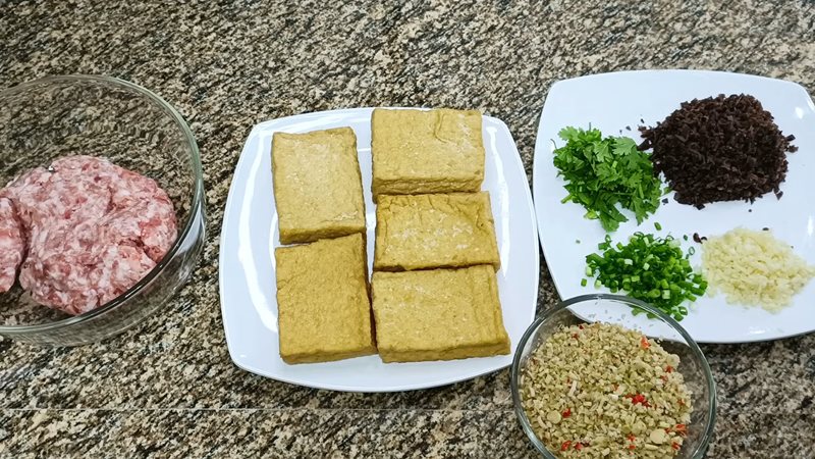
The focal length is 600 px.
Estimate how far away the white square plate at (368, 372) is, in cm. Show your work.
Edge pixels: (219, 248), (539, 248)
Actual span ≈ 25.4 cm
Span in the image = 539 − 219 = 320 px
Depth = focal length × actual span / span in the image = 600 × 25.4 / 320 = 47.6 cm
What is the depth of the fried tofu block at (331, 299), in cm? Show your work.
Edge pixels: (325, 239), (325, 362)
Actual span ≈ 9.2 cm
Span in the image = 362 − 239 = 123 px
Depth = focal length × actual span / span in the image = 600 × 9.2 / 123 = 44.9 cm
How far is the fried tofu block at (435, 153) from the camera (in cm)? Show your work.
Edge pixels: (371, 153), (485, 153)
Actual span ≈ 9.3 cm
Span in the image = 485 − 371 = 114 px
Depth = focal length × actual span / span in the image = 600 × 9.3 / 114 = 48.9 cm
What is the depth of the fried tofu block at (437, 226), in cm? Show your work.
Edge pixels: (375, 235), (495, 231)
Actual span ≈ 9.4 cm
Span in the image = √((495 − 375)² + (235 − 231)²) = 120 px
Depth = focal length × actual span / span in the image = 600 × 9.4 / 120 = 47.0 cm
